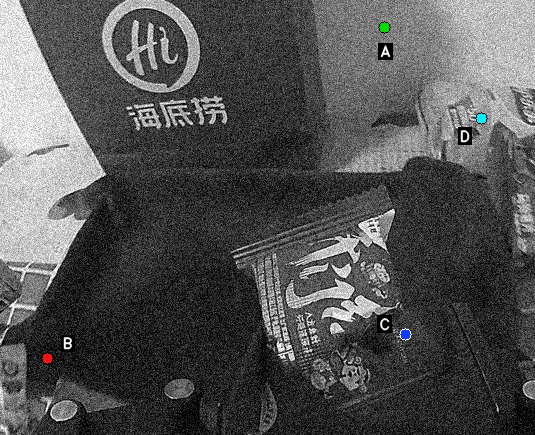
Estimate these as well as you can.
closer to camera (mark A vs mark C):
mark C
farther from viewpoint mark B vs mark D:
mark D
